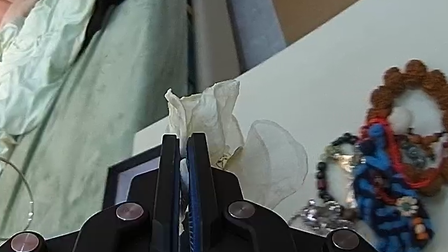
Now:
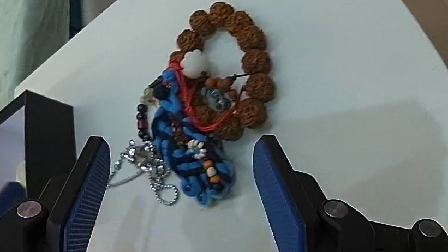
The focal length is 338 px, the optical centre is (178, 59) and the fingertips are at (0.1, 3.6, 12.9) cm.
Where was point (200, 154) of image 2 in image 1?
[410, 211]
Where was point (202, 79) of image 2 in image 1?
[408, 136]
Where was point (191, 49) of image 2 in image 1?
[390, 105]
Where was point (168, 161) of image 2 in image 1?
[370, 220]
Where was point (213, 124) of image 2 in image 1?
[424, 180]
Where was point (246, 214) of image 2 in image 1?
out of view
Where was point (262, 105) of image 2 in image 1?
out of view
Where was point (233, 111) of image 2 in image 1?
[441, 167]
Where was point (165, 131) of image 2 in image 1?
[366, 189]
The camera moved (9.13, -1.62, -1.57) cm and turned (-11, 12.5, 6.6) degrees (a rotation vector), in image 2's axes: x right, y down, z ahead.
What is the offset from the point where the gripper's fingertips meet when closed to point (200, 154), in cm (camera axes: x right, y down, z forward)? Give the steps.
Match in image 1: (410, 211)
Lens distortion: too large to triangulate
Estimated depth ≈ 19.7 cm
Right of the camera ≈ 1.3 cm
Down from the camera ≈ 5.7 cm
From the fingertips = (right, down, depth) − fingertips = (1.3, 5.7, 19.7) − (0.1, 3.6, 12.9) = (1.2, 2.1, 6.8) cm
Between the fingers? no
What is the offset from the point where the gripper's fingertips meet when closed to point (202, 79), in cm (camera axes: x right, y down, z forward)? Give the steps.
Match in image 1: (408, 136)
Lens distortion: too large to triangulate
Estimated depth ≈ 22.7 cm
Right of the camera = (x − centre x) × depth / focal length = (202 − 178) × 22.7 / 338 = 1.6 cm
Down from the camera = (y − centre y) × depth / focal length = (79 − 59) × 22.7 / 338 = 1.3 cm
From the fingertips = (right, down, depth) − fingertips = (1.6, 1.3, 22.7) − (0.1, 3.6, 12.9) = (1.5, -2.3, 9.8) cm
Between the fingers? no
